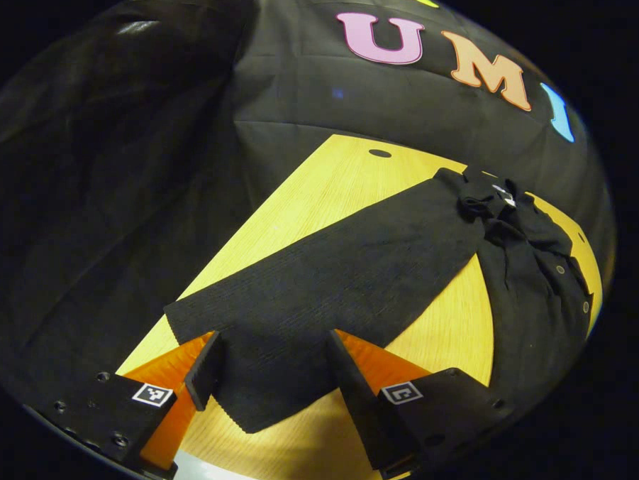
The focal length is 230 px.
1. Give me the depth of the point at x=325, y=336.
5.0 in
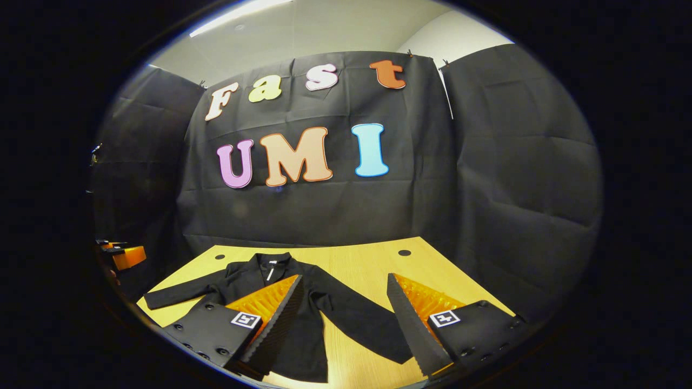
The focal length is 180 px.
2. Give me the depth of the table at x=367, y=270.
22.6 in
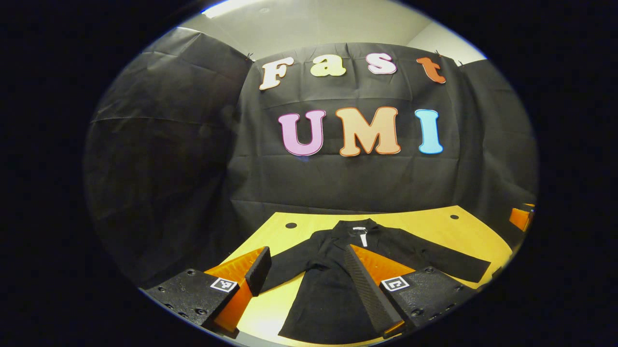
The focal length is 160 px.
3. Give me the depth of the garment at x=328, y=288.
10.2 in
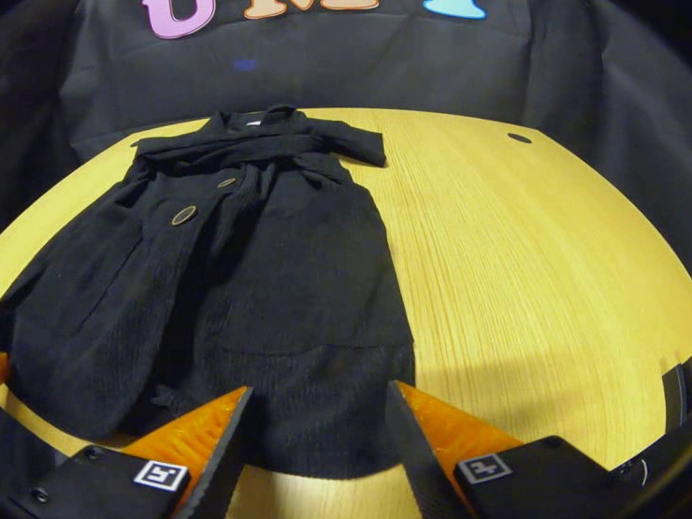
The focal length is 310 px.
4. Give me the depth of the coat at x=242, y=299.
7.4 in
